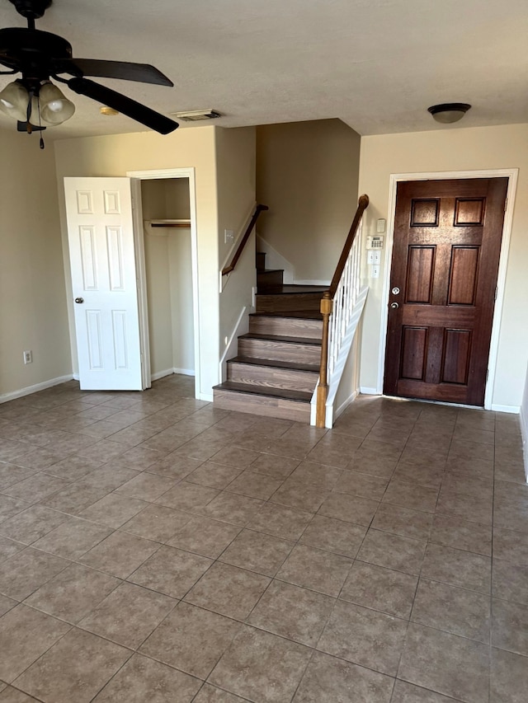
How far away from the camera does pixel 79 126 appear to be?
411 cm

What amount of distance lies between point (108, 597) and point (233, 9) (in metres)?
2.54

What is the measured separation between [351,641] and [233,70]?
9.56 feet

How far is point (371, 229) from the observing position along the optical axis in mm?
4469

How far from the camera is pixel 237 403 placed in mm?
4273

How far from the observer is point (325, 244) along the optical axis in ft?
18.6

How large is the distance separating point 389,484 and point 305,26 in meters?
2.51

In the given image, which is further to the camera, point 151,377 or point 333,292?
point 151,377

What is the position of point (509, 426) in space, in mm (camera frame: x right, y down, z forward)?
(2012, 616, 3930)

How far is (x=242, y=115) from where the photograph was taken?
12.3 feet

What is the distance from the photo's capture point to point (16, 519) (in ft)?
8.50

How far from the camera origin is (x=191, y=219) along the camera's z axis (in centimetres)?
431

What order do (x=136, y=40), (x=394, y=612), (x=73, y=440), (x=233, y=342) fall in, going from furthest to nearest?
(x=233, y=342), (x=73, y=440), (x=136, y=40), (x=394, y=612)

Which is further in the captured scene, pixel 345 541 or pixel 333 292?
pixel 333 292

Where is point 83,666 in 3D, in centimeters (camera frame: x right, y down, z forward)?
(-64, 111, 169)

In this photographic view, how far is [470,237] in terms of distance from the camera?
4.14 m

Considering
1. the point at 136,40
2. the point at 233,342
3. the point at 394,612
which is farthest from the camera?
the point at 233,342

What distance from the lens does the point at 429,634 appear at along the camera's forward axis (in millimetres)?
1836

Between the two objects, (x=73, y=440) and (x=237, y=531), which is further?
(x=73, y=440)

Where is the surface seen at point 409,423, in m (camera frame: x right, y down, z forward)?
(1.21, 0.60, 3.99)

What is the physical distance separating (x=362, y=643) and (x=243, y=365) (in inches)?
114

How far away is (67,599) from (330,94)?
3.24m
